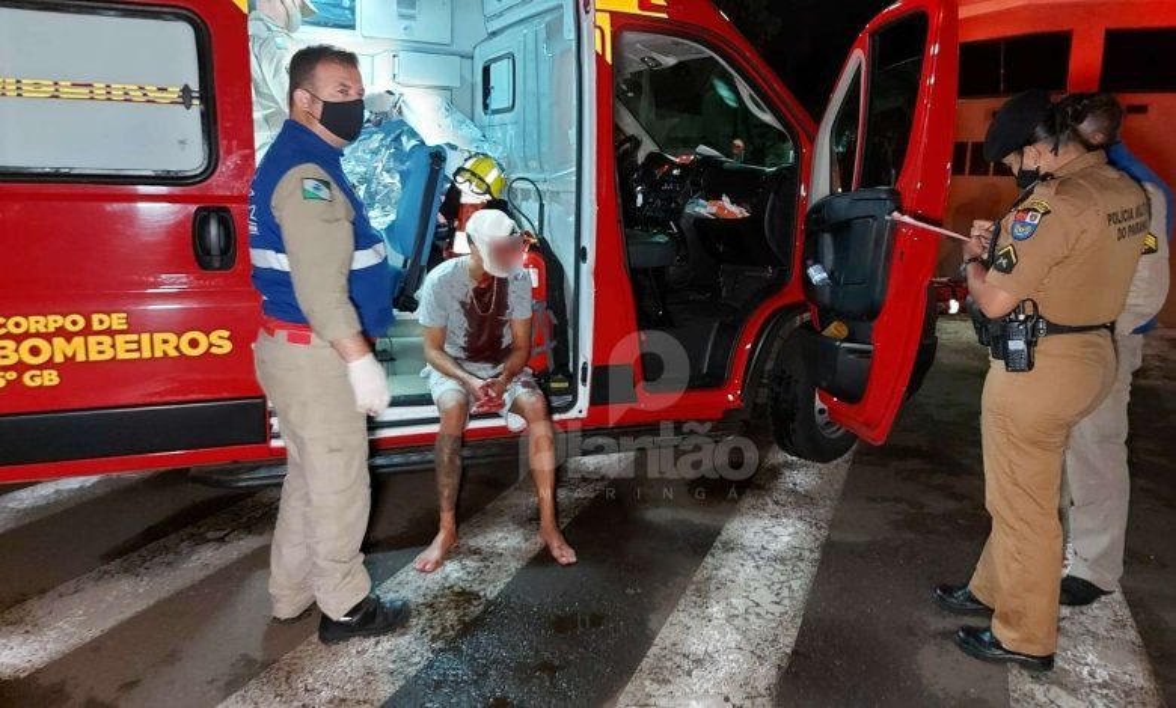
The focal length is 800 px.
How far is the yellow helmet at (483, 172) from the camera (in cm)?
458.2
